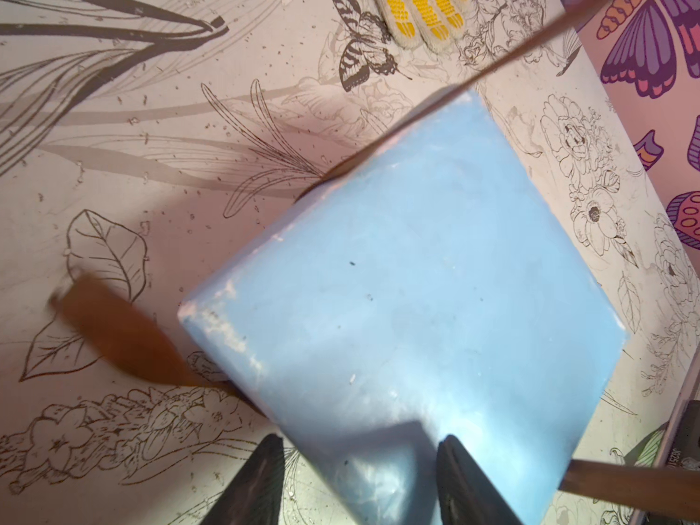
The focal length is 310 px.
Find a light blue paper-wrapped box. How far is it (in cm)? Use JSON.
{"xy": [412, 316], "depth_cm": 10.0}
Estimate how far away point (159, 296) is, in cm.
14.3
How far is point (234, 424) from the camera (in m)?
0.145
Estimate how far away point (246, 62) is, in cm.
18.9
